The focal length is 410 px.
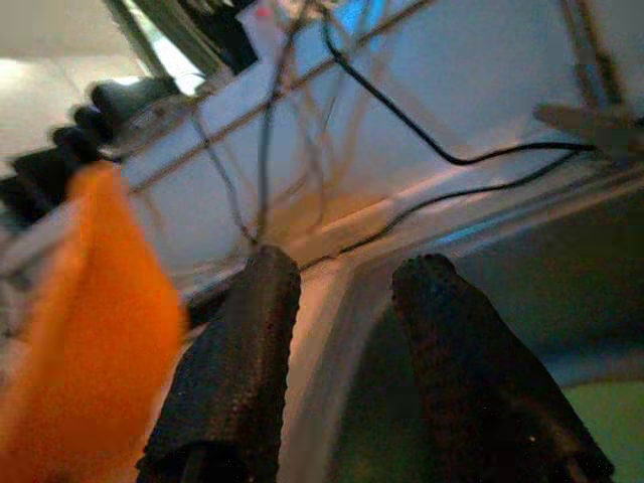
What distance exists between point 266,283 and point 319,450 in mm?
198

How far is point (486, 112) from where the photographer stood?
395 millimetres

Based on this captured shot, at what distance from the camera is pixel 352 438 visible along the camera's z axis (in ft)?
0.85

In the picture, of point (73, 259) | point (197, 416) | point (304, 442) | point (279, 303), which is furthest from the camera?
point (304, 442)

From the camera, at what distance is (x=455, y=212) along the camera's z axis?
1.390 ft

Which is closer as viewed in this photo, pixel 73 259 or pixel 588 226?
pixel 73 259

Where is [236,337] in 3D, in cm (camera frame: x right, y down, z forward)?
(-1.4, 1.7, 6.7)

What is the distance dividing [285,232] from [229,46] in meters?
0.24

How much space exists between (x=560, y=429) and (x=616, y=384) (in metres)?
0.38

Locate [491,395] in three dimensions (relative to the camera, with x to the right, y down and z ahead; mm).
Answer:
(26, 25, 61)

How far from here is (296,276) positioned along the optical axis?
0.10 metres

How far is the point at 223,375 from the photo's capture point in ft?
0.20

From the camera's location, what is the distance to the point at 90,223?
14.4cm

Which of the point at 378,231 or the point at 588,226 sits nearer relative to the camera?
the point at 588,226

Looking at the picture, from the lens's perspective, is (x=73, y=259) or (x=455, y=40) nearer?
(x=73, y=259)

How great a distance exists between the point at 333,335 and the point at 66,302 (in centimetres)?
24.5

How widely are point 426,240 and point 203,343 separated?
0.36 meters

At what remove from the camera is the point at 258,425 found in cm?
5.9

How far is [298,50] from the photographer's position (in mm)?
400

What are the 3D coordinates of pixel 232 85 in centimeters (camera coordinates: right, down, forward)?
(-9.7, -16.4, 43.8)

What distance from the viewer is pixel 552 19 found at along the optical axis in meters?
0.35

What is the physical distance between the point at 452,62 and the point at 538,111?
103 millimetres

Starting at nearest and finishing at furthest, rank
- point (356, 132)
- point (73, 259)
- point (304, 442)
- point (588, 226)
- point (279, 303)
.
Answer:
point (279, 303)
point (73, 259)
point (304, 442)
point (588, 226)
point (356, 132)
